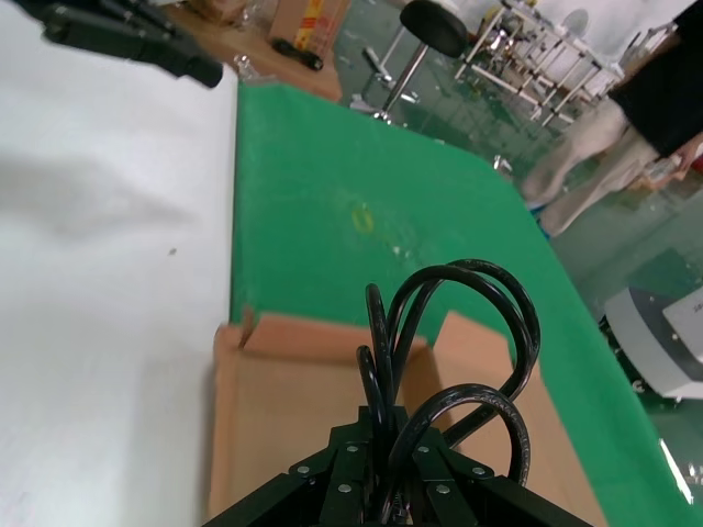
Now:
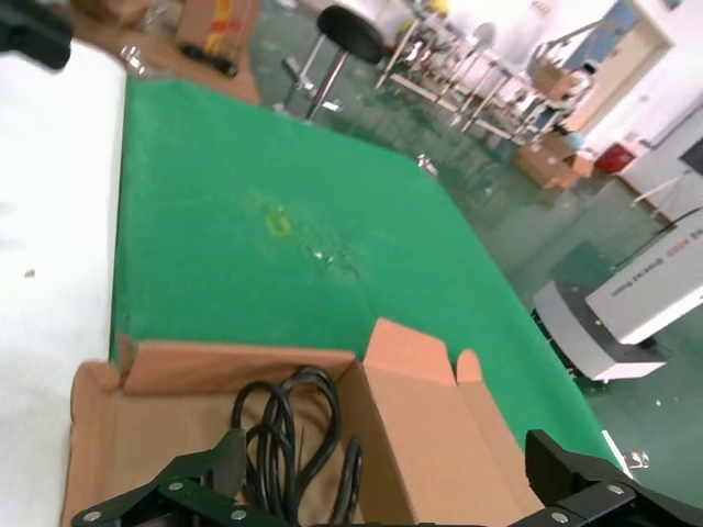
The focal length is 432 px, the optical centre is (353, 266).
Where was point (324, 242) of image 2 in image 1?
[402, 238]
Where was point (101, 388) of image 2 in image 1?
[230, 345]
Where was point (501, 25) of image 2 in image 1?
[594, 13]
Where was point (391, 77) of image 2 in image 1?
[471, 67]
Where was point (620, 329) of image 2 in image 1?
[698, 347]
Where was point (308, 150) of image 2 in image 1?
[390, 151]
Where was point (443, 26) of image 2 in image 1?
[531, 14]
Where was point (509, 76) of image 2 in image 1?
[599, 67]
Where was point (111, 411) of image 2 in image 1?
[234, 364]
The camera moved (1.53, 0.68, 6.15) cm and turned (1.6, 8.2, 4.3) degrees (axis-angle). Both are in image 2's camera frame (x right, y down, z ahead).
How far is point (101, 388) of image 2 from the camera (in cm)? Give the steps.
Match in image 1: (230, 345)
Lens distortion: small
Without the rotation = (230, 345) rotated by (-1.6, -8.2, -4.3) degrees = (166, 374)
Shift in x = 166 − 101 = 65 px
Pixels from centre = 166 − 353 = -187 px
Depth = (focal length × move right − pixels from centre × move ahead) / shift = (432 × 1.53 − (-187) × 6.15) / 65 = (660.96 − (-1150.05)) / 65 = 1811.01 / 65 = 27.9 cm
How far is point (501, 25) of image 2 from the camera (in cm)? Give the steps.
Match in image 1: (594, 13)
Lens distortion: small
Without the rotation = (594, 13) rotated by (-1.6, -8.2, -4.3) degrees = (498, 30)
Shift in y = 30 − 25 = 5 px, too small to triangulate
Depth by eye ≈ 463.3 cm
